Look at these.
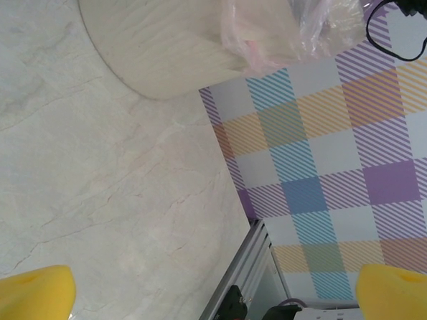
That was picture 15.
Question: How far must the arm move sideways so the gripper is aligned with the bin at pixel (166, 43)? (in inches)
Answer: left: 2.1

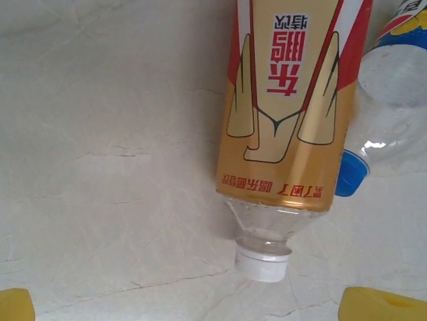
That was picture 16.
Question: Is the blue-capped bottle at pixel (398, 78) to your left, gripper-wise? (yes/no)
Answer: No.

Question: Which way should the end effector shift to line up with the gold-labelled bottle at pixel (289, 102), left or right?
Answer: right

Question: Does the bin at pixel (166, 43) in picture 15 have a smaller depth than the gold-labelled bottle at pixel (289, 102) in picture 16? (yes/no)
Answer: No.

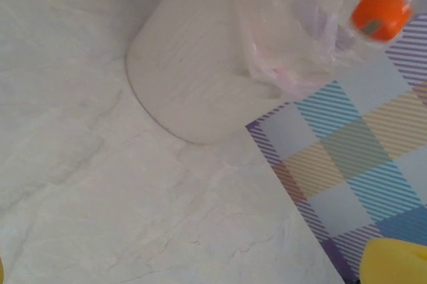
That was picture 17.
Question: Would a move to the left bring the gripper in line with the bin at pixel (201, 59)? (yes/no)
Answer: No.

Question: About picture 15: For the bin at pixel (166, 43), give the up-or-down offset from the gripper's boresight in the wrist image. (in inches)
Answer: up: 2.5

